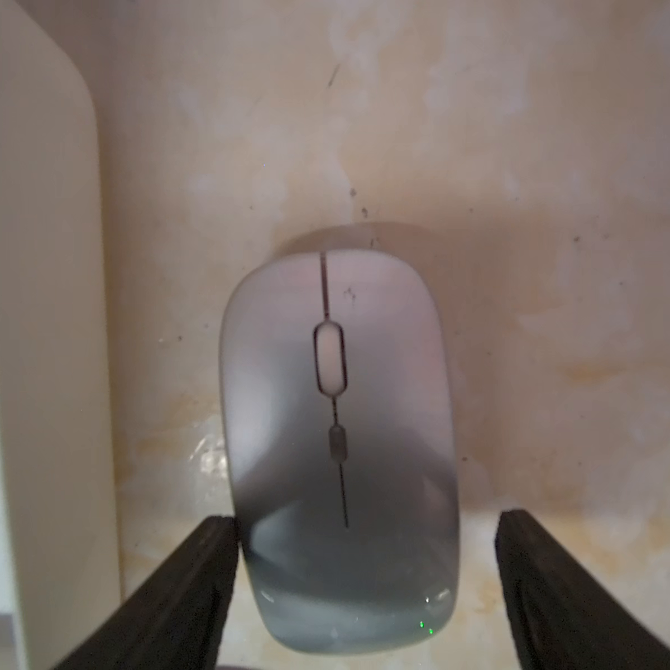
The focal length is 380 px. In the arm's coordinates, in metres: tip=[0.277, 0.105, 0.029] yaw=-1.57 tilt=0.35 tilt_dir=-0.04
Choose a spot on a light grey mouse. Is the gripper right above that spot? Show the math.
Light grey mouse: at (334, 375)
Going straight down, the gripper lands at: (362, 545)
Gap right in the image ≈ -0.006 m
Gap up in the image ≈ 0.043 m
Image right, in the arm's axes = (cos(yaw), sin(yaw)) = (cos(-1.57), sin(-1.57)) = (0.001, -1.000)
Image up, in the arm's axes = (-sin(yaw), cos(yaw)) = (1.000, 0.001)
Move = gap right × image right + gap up × image up = -0.006 × (0.001, -1.000) + 0.043 × (1.000, 0.001) = (0.043, 0.006) m
New position = tip + move = (0.277, 0.105) + (0.043, 0.006) = (0.320, 0.111) m
Distance to move = √(0.043² + 0.006²) = 0.043 m
Lined up (within 0.02 m)? 0.043 ≥ 0.02, so no
